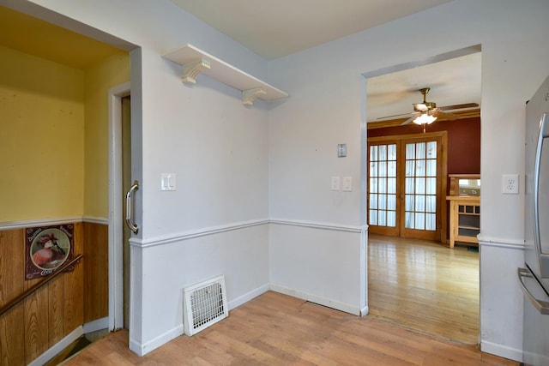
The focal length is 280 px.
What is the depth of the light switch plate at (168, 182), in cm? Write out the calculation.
Edges: (168, 173), (168, 190)
Physical size ≈ 13.1 cm
Size in pixels = 190 - 173 = 17 px
Depth = focal length · physical size / size in pixels = 280 · 13.1 / 17 = 215.8 cm
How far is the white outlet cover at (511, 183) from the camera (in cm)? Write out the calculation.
Edges: (510, 174), (510, 194)
Physical size ≈ 13.2 cm
Size in pixels = 194 - 174 = 20 px
Depth = focal length · physical size / size in pixels = 280 · 13.2 / 20 = 184.8 cm
